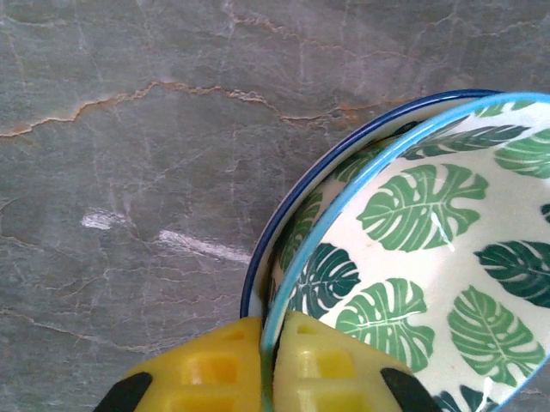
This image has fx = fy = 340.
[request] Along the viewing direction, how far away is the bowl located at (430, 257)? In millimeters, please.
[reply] ~150 mm
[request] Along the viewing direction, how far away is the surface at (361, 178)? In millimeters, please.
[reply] ~76 mm
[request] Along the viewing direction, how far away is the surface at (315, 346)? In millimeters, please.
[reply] ~72 mm
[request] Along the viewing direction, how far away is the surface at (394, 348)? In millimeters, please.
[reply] ~150 mm
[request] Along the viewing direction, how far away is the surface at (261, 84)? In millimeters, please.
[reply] ~132 mm
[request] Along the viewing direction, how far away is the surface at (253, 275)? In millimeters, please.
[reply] ~99 mm
